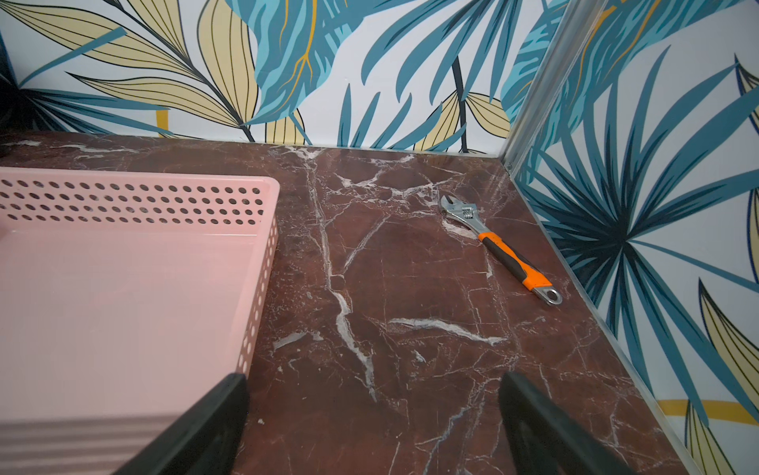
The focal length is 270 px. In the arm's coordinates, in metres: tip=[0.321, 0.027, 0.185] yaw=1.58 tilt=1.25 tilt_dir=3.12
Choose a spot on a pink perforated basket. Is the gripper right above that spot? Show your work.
Pink perforated basket: at (135, 258)
Where the gripper would land: (353, 462)
Gap right in the image ~ -0.264 m
Gap up in the image ~ 0.165 m
Image right, in the arm's axes = (cos(yaw), sin(yaw)) = (cos(1.58), sin(1.58)) = (-0.009, 1.000)
Image up, in the arm's axes = (-sin(yaw), cos(yaw)) = (-1.000, -0.009)
Move = gap right * image right + gap up * image up = -0.264 * (-0.009, 1.000) + 0.165 * (-1.000, -0.009) = (-0.163, -0.265) m
Goal = tip + move = (0.321, 0.027) + (-0.163, -0.265) = (0.158, -0.238) m
Distance to move = sqrt((-0.163)**2 + (-0.265)**2) = 0.311 m
Lined up (within 0.02 m)? 0.311 >= 0.02, so no
